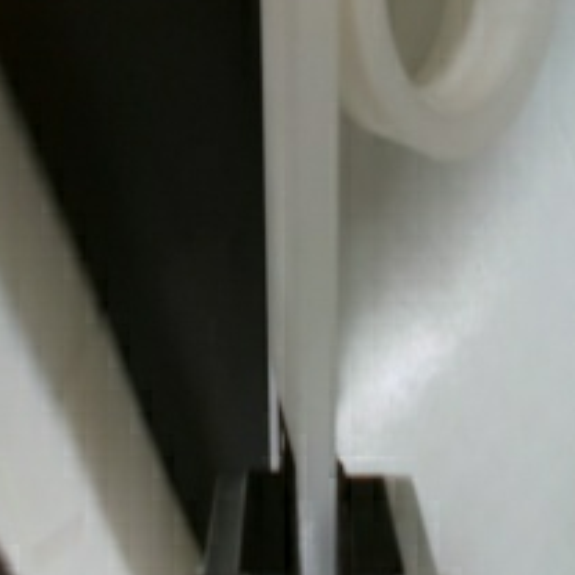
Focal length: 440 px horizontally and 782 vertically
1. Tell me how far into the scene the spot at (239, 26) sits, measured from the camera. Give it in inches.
4.2 in
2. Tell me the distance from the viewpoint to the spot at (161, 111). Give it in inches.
4.3 in
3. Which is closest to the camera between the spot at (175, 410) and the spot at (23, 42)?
the spot at (23, 42)
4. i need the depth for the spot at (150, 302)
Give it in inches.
4.7 in
